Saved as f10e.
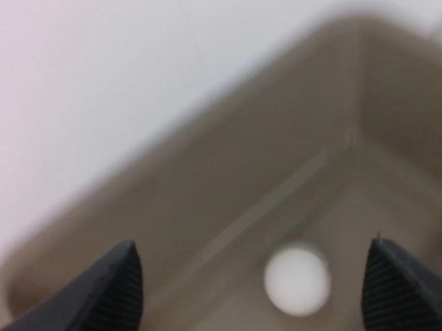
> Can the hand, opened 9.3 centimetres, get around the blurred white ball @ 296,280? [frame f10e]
yes
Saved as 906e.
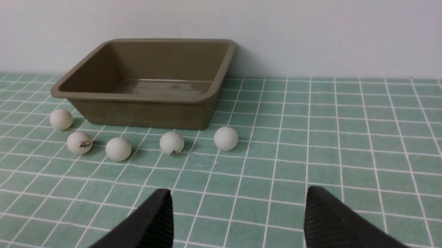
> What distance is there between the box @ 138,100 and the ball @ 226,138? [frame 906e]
It's about 15.7 centimetres.
